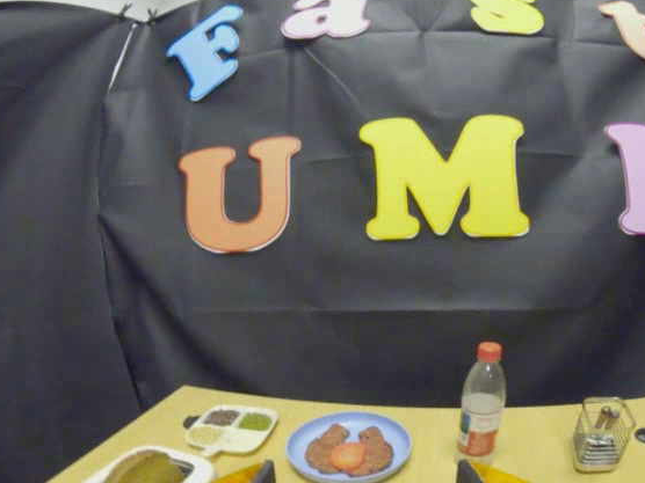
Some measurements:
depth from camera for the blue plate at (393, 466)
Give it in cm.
Approximately 46.1 cm.
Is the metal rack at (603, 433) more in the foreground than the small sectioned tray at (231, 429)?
Yes.
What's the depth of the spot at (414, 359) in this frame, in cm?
Approximately 78.0 cm.
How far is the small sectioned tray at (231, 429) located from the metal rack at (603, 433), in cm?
Approximately 65.8 cm.
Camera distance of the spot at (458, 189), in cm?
Approximately 76.5 cm.
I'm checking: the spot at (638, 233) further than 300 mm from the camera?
Yes.
